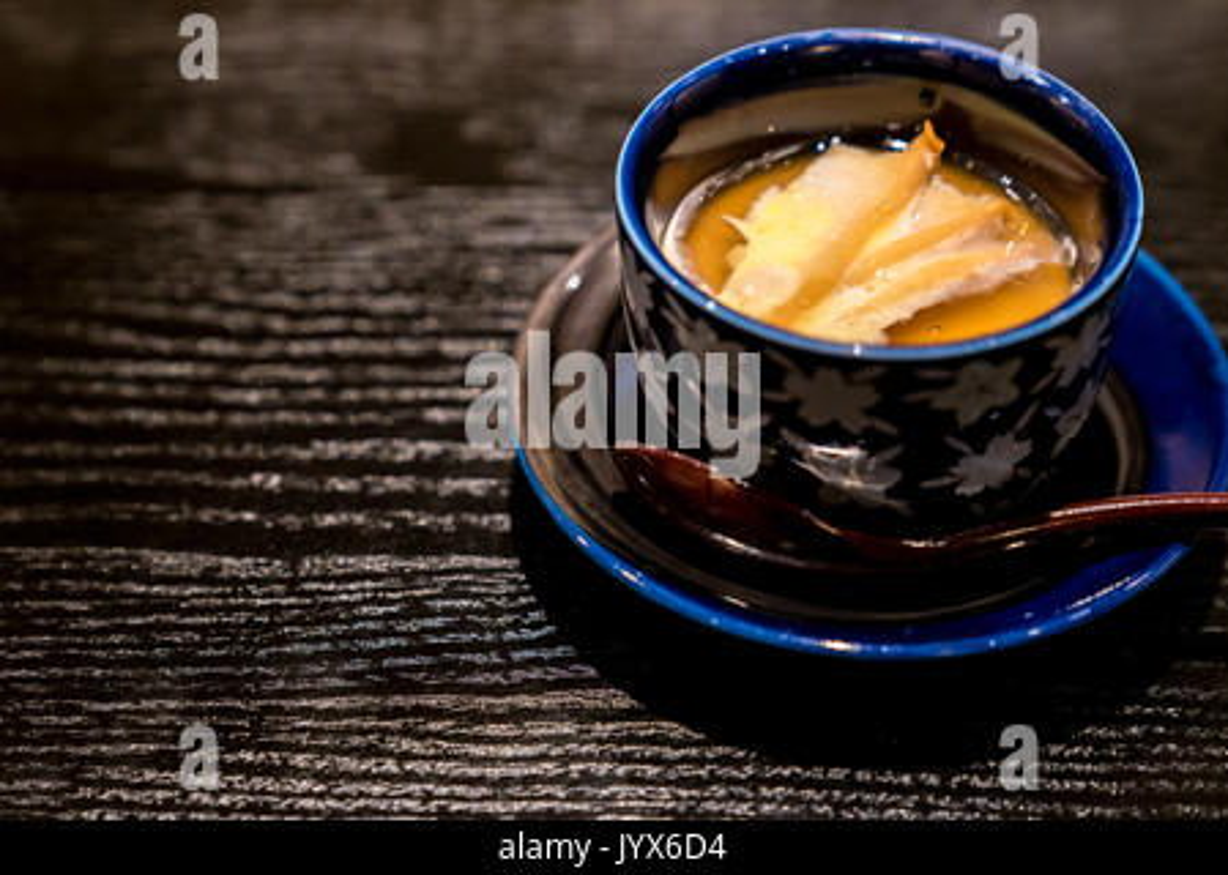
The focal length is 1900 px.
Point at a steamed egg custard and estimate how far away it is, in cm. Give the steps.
Location: (873, 244)
Edges: (671, 233), (1070, 261)
Apparent span = √((1070 - 671)² + (261 - 233)²) = 400 px
Physical span ≈ 6.4 cm
Depth = focal length × physical span / apparent span = 1900 × 6.4 / 400 = 30.4 cm
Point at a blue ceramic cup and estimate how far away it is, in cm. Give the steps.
Location: (890, 392)
Edges: (737, 53), (1043, 479)
Apparent span = √((1043 - 737)² + (479 - 53)²) = 525 px
Physical span ≈ 7.8 cm
Depth = focal length × physical span / apparent span = 1900 × 7.8 / 525 = 28.2 cm
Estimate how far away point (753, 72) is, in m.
0.315
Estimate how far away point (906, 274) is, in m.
0.294
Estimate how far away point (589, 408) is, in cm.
31.9
